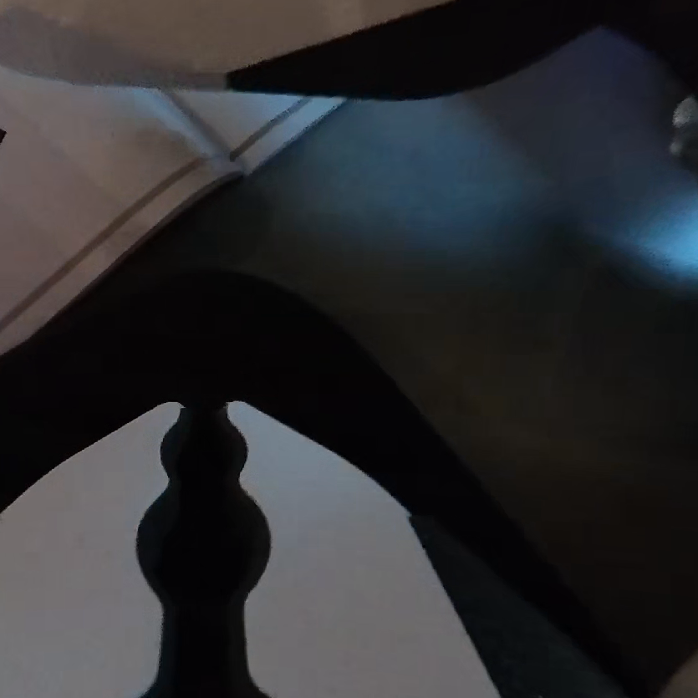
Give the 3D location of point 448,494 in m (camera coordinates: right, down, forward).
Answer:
(0.021, 0.035, 0.161)

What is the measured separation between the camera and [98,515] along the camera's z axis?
8.8 cm

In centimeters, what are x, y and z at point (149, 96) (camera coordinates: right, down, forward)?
(-5.9, -7.0, 19.6)

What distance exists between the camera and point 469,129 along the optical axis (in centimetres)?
24.1

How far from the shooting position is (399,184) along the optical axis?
0.219m

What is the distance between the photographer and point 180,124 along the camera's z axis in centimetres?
19.6

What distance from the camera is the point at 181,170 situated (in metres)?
0.187

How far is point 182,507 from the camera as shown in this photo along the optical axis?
0.445 ft

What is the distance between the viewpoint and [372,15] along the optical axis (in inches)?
5.07

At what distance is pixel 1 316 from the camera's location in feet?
0.500

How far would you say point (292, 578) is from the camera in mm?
82
